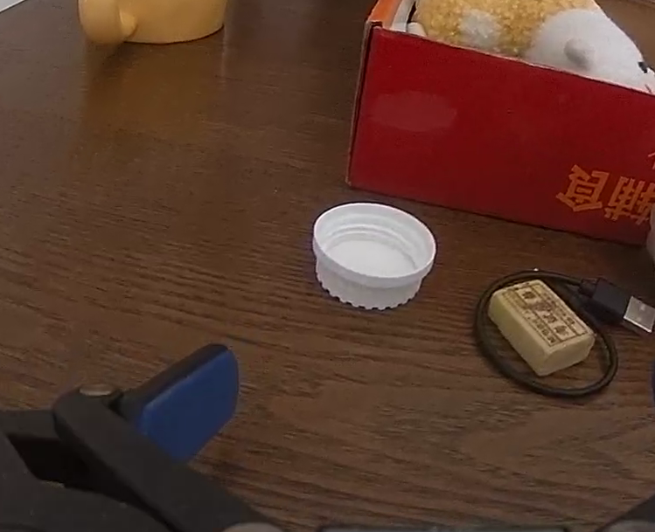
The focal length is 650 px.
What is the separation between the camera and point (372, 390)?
188 millimetres

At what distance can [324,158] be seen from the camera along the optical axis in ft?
0.964

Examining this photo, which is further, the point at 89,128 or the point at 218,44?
the point at 218,44

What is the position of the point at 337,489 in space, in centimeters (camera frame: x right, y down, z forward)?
(0.1, 5.7, 16.0)

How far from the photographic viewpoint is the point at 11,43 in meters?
0.360

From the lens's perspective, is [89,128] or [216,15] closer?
[89,128]

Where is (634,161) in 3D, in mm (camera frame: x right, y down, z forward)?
(120, -40, 234)

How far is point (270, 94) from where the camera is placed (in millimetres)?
339

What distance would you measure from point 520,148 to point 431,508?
0.146 m

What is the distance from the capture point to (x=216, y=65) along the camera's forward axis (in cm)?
36.3

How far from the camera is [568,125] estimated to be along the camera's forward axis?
231mm

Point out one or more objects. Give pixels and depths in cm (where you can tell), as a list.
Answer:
- white lid (374, 254): 21.6 cm
- brown table (14, 217): 23.0 cm
- looped black cable (608, 301)

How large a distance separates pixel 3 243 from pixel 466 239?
17.7 centimetres

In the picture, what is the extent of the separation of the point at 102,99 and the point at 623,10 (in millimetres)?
347

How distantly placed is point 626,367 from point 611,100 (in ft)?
0.325

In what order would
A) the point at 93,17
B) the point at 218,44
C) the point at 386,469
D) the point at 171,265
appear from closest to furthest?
1. the point at 386,469
2. the point at 171,265
3. the point at 93,17
4. the point at 218,44

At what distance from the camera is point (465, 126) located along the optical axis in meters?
0.242

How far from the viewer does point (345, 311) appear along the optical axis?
21.5 cm
